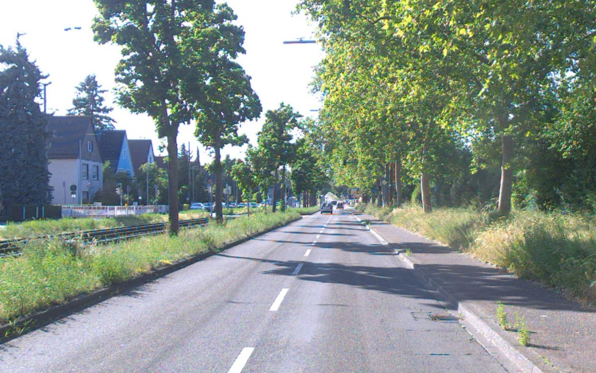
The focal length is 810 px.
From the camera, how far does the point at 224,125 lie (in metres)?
34.9

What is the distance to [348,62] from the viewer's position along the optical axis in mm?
22135

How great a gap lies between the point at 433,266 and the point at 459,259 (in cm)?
218

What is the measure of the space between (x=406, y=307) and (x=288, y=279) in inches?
180

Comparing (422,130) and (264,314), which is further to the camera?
(422,130)

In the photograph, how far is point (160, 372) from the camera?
293 inches

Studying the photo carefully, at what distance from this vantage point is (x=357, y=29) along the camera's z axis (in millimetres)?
23700

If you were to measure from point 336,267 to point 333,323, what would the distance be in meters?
8.46

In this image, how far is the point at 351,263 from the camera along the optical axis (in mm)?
20018

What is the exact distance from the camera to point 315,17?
897 inches

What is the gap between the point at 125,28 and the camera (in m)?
24.0

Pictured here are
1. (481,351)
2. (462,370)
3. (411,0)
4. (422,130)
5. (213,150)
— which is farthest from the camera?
(422,130)

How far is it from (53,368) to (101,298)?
5232 mm

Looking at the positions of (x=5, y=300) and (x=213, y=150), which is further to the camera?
(x=213, y=150)

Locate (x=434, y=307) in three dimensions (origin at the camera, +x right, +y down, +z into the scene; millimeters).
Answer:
(2035, 1709, 11956)

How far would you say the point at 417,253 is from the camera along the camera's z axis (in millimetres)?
22345

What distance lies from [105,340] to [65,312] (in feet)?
7.74

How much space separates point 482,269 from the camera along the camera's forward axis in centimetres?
1664

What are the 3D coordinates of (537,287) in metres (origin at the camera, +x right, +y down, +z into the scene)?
(3.94, 1.58, 13.07)

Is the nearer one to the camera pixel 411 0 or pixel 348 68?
pixel 411 0

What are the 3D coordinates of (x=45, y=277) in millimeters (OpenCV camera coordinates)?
(-3446, 1188, 11422)

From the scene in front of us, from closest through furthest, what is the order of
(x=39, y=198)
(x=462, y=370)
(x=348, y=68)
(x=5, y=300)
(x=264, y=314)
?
(x=462, y=370)
(x=5, y=300)
(x=264, y=314)
(x=348, y=68)
(x=39, y=198)

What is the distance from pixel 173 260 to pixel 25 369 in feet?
37.5
